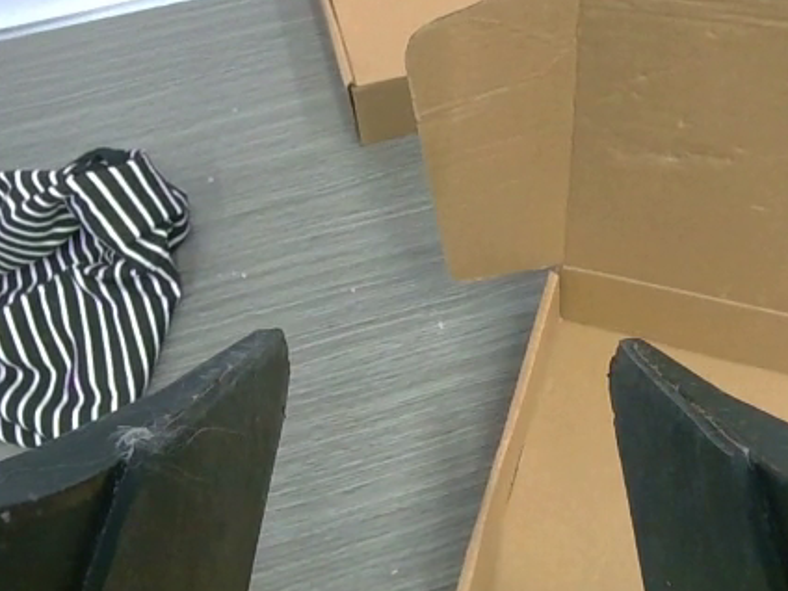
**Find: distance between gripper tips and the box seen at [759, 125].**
6.1 in

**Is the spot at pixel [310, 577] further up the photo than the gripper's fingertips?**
no

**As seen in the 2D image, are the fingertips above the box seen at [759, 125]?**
no

